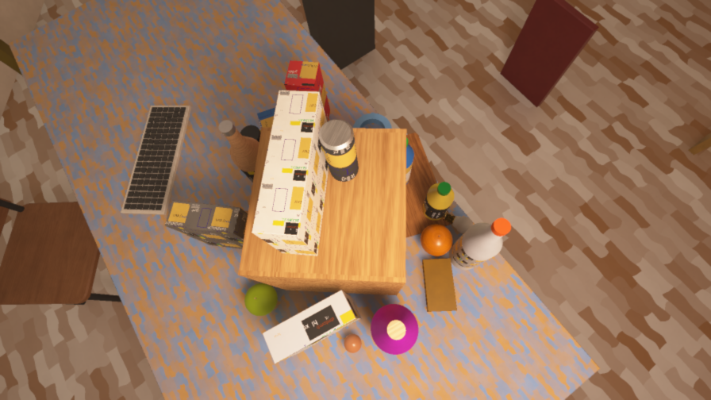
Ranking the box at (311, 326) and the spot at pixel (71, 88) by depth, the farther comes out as the spot at pixel (71, 88).
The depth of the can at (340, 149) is 20.2 inches.
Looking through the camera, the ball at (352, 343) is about 31.9 inches away.
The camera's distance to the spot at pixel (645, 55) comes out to 83.9 inches.
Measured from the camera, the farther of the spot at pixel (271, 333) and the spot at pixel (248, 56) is the spot at pixel (248, 56).
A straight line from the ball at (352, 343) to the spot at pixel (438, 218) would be 15.0 inches long.
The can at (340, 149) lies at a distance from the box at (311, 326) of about 13.9 inches.
